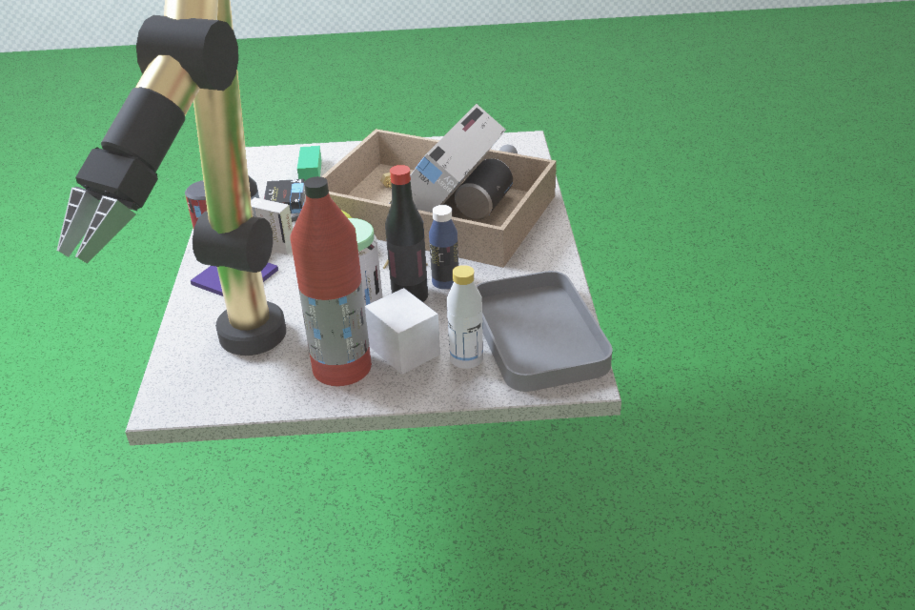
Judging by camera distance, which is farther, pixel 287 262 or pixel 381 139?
pixel 381 139

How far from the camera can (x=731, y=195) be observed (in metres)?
3.143

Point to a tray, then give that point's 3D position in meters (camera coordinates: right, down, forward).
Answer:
[542,332], at (0.131, 0.042, 1.422)

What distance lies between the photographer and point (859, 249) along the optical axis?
9.374 ft

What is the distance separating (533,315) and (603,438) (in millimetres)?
873

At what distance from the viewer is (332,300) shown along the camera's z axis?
1.252 meters

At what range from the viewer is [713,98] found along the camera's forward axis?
377.0 cm

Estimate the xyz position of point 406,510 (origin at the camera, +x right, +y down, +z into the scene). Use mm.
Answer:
(-115, 461, 2081)

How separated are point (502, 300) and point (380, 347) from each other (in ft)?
0.752

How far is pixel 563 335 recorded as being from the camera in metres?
1.415

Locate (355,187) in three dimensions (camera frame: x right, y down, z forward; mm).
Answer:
(-198, -230, 1808)

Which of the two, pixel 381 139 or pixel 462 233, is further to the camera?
pixel 381 139

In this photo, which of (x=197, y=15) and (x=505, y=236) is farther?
(x=505, y=236)

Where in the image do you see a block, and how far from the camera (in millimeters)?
(309,162), 1833 millimeters

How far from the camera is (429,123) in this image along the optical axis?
12.059 ft

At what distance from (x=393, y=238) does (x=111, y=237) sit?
19.49 inches

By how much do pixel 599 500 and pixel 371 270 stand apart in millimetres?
940

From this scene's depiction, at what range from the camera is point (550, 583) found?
191.0 cm

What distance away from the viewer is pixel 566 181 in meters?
3.261
